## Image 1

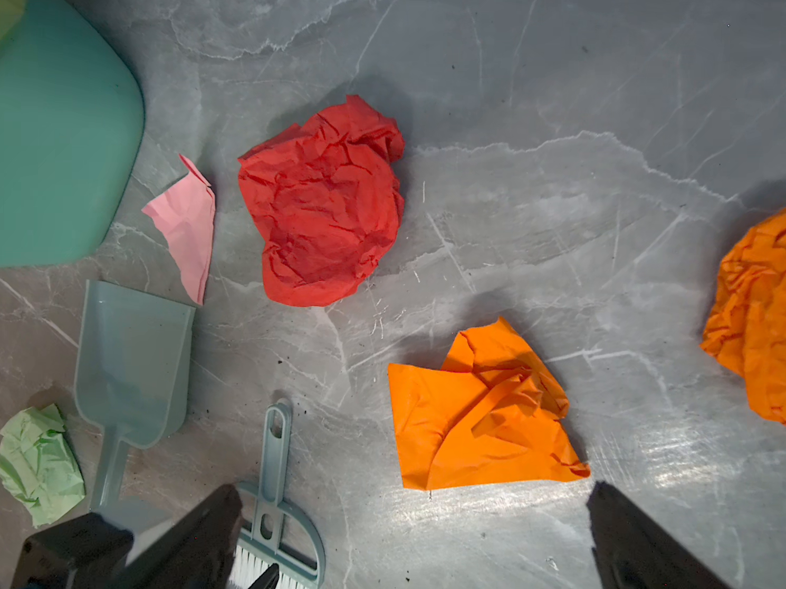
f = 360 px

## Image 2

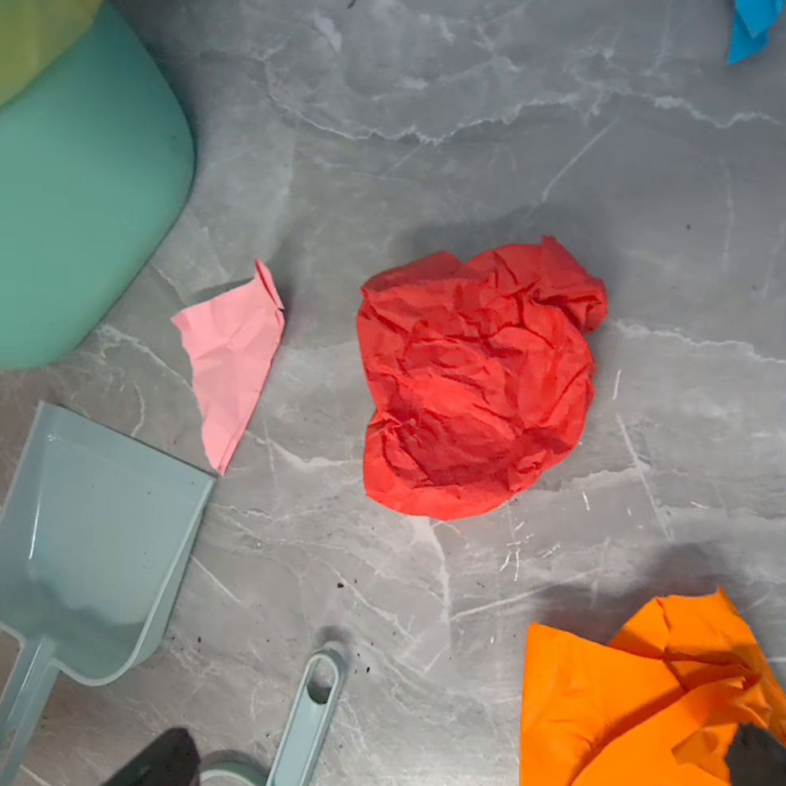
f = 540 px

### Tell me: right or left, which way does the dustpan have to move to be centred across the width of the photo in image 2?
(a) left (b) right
b

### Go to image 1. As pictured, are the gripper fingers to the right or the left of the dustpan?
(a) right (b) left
a

